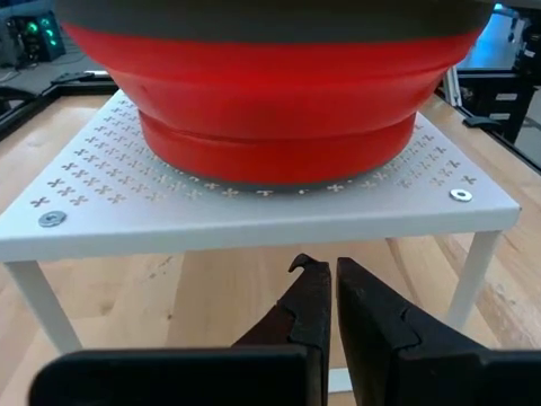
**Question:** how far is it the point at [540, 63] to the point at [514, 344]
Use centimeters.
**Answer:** about 75.0 centimeters

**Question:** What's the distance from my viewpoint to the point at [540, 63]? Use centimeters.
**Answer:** about 73.5 centimeters

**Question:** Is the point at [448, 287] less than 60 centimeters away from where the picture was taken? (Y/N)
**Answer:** Y

